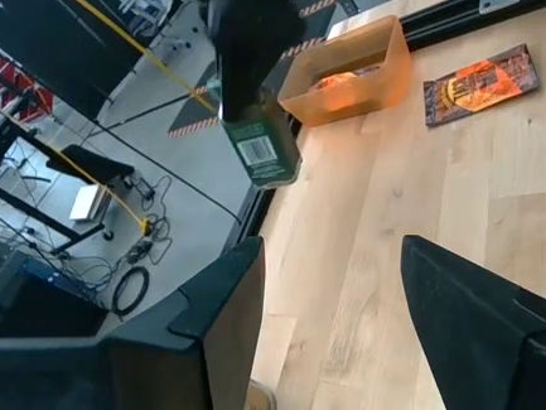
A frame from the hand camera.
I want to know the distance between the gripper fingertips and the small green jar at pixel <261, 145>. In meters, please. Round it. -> 0.24
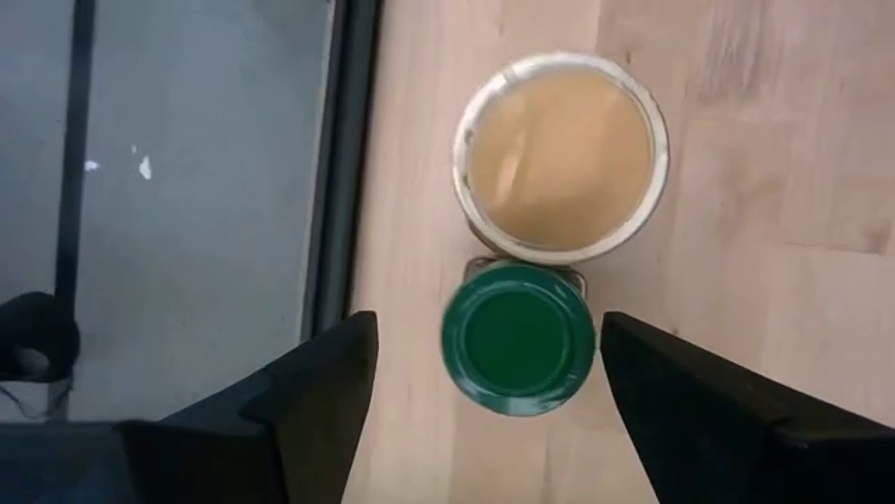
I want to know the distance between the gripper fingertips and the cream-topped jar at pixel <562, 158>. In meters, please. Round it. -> 0.05
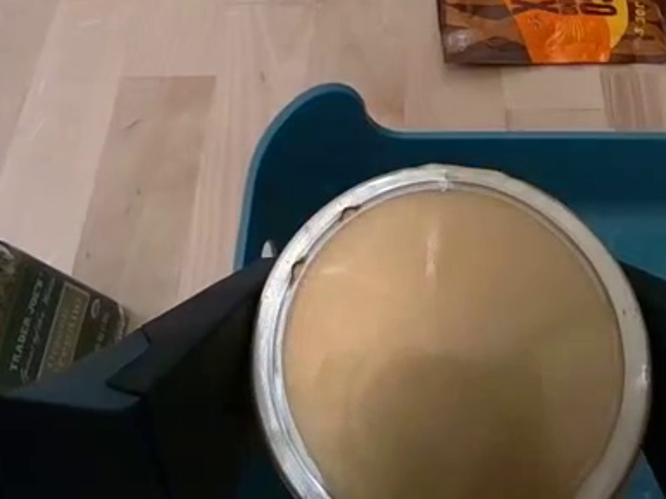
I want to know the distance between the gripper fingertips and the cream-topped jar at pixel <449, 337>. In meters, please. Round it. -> 0.03
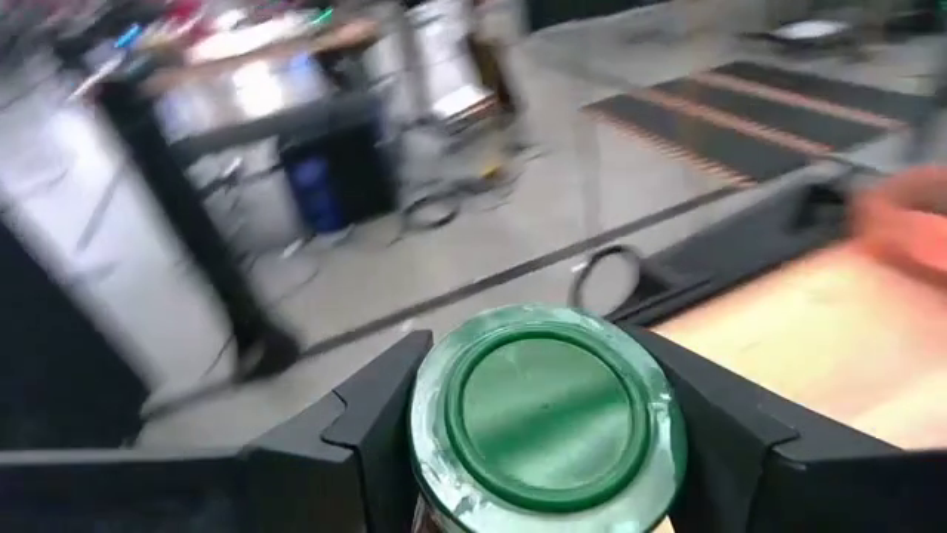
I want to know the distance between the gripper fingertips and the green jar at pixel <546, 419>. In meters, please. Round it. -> 0.03
